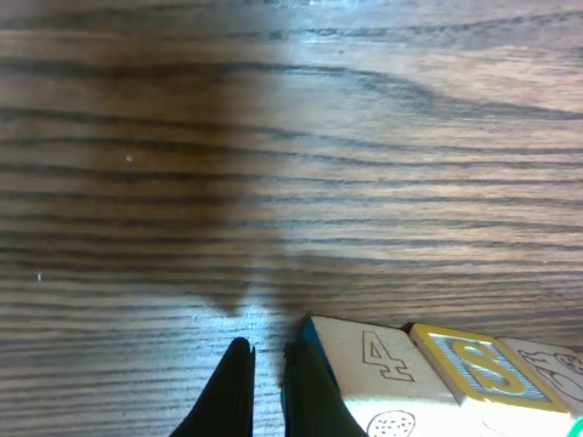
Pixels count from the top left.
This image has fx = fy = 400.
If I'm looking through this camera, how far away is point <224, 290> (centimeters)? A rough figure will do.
Estimated at 10 cm.
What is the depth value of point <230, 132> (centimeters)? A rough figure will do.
Maybe 9 cm.
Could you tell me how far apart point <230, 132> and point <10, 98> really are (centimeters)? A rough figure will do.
Around 5 cm, point to point.
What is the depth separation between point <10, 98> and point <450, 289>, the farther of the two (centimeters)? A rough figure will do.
It's 4 cm deeper.
